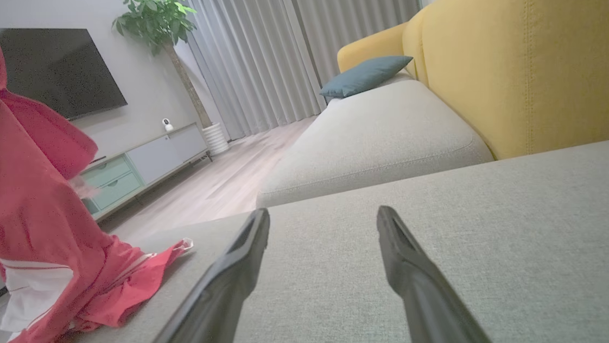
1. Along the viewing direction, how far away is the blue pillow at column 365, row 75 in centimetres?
162.2
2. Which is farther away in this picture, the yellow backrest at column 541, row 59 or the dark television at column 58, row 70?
dark television
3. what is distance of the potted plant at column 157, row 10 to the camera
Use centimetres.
301.8
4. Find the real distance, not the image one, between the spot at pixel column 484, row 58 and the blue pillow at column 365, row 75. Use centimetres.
116.2
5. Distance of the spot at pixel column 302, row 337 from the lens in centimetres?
19.4
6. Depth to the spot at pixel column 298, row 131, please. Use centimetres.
319.7
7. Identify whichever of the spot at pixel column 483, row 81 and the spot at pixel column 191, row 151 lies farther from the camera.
spot at pixel column 191, row 151
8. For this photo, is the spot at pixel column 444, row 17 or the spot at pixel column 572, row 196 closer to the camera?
spot at pixel column 572, row 196
